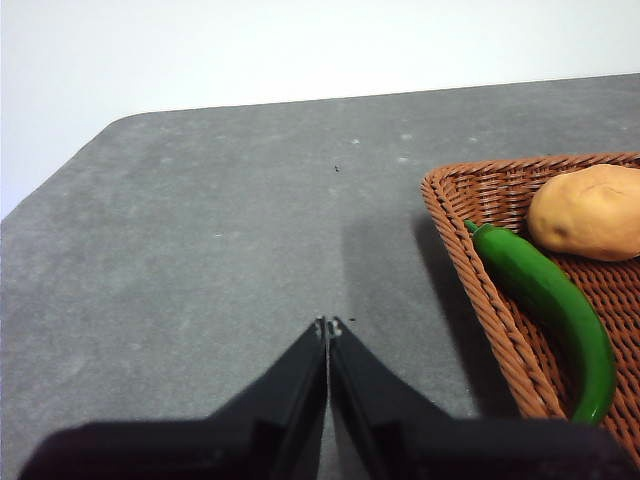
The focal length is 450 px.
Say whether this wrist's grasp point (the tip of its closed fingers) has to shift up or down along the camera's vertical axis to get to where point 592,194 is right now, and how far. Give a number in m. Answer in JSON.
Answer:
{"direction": "up", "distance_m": 0.056}

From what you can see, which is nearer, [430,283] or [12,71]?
[430,283]

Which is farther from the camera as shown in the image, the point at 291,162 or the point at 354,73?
the point at 354,73

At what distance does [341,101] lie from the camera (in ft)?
2.385

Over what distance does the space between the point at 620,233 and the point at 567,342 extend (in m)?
0.097

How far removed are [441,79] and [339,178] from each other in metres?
0.356

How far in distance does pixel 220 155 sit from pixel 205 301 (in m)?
0.289

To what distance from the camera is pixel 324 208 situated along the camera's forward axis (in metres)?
0.436

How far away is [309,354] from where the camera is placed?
0.105 metres

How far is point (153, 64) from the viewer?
697 millimetres

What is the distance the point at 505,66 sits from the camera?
732mm

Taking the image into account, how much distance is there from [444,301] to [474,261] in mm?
59

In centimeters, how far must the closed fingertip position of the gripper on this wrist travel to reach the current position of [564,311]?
16.1

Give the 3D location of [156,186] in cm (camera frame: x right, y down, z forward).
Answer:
(-18.9, -6.0, 50.3)

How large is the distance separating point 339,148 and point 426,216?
0.194 m

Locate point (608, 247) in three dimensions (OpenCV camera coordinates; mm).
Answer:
(177, 4, 287)

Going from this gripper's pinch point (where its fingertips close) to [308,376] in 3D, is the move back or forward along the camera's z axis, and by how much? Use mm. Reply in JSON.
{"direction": "back", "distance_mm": 38}

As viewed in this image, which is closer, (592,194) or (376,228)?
(592,194)

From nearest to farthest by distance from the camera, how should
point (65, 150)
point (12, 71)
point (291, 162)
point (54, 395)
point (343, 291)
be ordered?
point (54, 395), point (343, 291), point (291, 162), point (12, 71), point (65, 150)

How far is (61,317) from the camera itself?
32.5 centimetres

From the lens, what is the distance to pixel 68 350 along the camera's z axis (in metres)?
0.296

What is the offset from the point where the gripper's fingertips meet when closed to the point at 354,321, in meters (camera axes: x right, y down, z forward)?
(0.018, 0.027, 0.169)

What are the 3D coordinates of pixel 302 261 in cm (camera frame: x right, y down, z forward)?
(-2.0, 1.7, 36.3)

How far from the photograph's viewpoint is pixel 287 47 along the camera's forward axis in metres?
0.695

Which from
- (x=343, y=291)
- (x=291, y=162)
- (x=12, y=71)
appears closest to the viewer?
(x=343, y=291)

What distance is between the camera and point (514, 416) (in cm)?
23.6

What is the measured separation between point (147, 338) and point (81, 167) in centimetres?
36.2
